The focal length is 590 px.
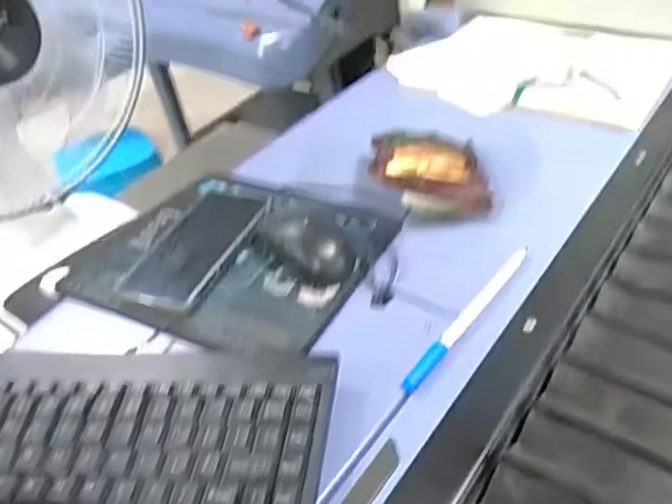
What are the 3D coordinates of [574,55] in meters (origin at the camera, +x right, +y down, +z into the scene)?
(0.303, -0.248, 0.727)

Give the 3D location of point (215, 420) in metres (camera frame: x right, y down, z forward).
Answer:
(-0.074, 0.106, 0.373)

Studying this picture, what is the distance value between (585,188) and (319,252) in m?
0.270

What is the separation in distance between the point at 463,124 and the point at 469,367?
0.364 meters

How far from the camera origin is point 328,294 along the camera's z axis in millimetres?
482

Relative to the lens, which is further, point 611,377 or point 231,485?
point 611,377

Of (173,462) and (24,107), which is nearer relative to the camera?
(173,462)

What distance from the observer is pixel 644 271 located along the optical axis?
0.466 meters

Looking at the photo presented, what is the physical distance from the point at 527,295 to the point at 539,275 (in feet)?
0.085

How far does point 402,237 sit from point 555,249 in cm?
13.4

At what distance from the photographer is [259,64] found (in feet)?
4.982

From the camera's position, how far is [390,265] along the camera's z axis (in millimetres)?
499

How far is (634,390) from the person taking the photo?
1.286 feet

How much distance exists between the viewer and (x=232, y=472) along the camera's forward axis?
0.346 metres

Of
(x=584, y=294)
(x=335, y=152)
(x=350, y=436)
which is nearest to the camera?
(x=350, y=436)

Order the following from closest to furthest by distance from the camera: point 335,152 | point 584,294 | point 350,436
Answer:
point 350,436 → point 584,294 → point 335,152

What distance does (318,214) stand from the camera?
556 millimetres

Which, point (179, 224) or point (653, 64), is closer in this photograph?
point (179, 224)

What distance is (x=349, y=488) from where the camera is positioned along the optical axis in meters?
0.349

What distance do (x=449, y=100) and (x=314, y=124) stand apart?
0.561 feet

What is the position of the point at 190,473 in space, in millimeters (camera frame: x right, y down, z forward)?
(-84, 130, 349)

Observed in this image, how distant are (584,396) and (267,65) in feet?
4.288

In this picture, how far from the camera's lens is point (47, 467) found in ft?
1.198
